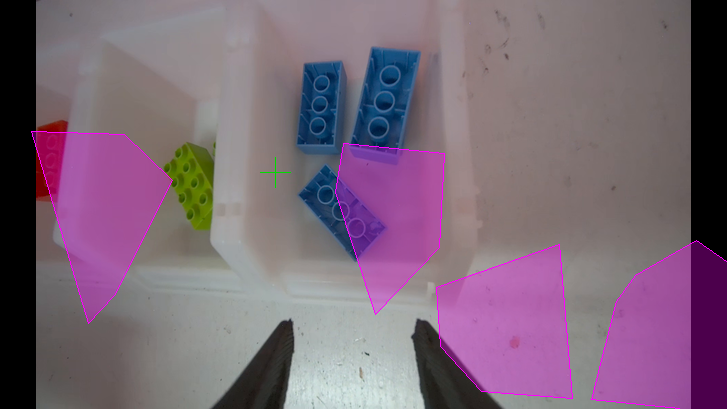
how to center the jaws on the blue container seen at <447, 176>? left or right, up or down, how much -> About 4.5 centimeters right and 5.1 centimeters up.
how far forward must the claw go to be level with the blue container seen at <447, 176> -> 3.4 centimeters along the approach axis.
